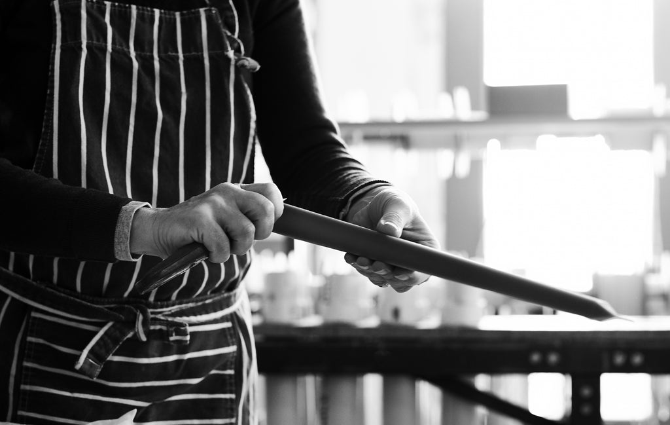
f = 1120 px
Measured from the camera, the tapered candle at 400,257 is 126 centimetres away.
